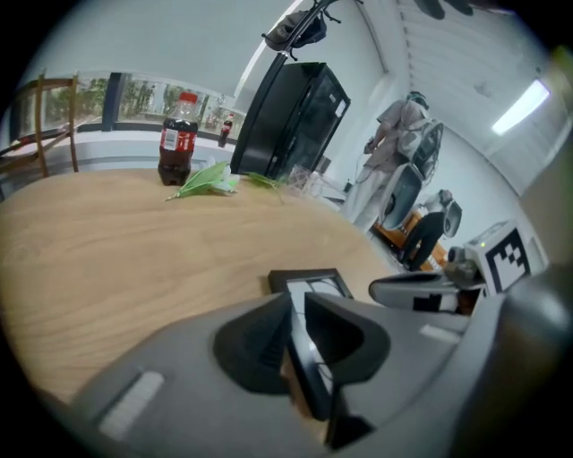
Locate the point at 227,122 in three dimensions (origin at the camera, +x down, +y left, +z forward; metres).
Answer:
(-0.650, 0.399, 0.680)

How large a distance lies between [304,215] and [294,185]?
117 mm

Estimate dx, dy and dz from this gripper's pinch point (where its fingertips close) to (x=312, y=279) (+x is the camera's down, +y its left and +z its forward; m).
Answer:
(0.016, -0.018, 0.053)

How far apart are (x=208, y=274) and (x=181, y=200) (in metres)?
0.133

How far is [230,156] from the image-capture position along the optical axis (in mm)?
794

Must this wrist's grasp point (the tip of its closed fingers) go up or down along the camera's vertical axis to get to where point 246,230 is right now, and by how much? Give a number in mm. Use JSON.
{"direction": "up", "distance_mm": 46}

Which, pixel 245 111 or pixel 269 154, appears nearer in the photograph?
pixel 269 154

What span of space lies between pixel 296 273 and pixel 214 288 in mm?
92

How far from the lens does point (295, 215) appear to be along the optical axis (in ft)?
1.020

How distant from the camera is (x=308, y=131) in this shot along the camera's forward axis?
24.47 inches

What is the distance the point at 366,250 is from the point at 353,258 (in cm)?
10.5

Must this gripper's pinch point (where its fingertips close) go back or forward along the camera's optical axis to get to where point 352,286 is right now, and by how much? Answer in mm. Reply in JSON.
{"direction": "forward", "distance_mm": 89}

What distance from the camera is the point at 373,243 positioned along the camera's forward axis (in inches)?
68.57

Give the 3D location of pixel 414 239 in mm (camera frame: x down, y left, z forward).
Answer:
(212, -1830, 1599)

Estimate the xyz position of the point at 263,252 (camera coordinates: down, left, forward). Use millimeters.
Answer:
(37, 37, 175)

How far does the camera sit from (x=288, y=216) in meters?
0.288

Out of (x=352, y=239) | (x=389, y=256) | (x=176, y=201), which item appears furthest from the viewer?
(x=389, y=256)

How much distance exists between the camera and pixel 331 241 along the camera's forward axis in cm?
28.8

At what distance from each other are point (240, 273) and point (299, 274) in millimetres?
69

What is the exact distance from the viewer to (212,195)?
0.220m

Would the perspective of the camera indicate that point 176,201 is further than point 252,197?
No

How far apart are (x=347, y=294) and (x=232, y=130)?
4.054ft

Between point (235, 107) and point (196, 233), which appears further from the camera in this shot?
point (235, 107)

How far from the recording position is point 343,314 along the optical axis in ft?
0.218

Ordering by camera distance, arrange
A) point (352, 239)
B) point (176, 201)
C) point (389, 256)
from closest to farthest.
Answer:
point (176, 201)
point (352, 239)
point (389, 256)

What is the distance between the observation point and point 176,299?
0.084 meters

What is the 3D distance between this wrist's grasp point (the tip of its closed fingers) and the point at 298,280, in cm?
4.4
